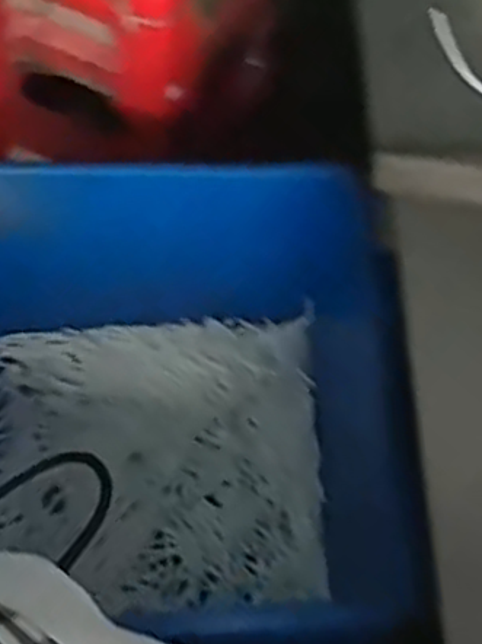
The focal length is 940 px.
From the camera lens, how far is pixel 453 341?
75.0 cm

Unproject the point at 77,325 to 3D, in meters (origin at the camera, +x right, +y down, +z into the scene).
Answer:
(-0.198, 0.002, 1.141)

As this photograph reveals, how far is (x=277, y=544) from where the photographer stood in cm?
102.3

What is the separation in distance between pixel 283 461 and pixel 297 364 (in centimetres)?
11.3

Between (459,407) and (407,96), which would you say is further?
(407,96)

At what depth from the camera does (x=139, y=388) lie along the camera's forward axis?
3.623 feet

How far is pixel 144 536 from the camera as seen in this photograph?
1.051 metres

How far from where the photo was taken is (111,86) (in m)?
1.228

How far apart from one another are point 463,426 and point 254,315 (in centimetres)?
43.7

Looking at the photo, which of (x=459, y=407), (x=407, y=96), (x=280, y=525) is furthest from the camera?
(x=280, y=525)

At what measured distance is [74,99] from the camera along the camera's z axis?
129.7 centimetres

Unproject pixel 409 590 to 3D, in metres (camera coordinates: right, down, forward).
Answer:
(0.112, 0.176, 0.648)

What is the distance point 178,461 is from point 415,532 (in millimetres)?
461

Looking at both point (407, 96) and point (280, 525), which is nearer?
point (407, 96)

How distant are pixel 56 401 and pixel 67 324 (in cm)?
9.9

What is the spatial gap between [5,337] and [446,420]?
0.597 metres

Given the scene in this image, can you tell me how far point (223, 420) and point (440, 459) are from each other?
388mm

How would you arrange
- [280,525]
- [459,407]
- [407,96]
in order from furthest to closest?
[280,525] → [407,96] → [459,407]

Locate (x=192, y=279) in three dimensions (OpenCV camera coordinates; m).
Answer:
(-0.056, -0.051, 1.080)

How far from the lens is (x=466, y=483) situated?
72.1 cm

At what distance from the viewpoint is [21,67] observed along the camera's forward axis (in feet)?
4.071

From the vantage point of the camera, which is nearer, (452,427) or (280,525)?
(452,427)

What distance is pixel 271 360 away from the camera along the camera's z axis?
110.3cm
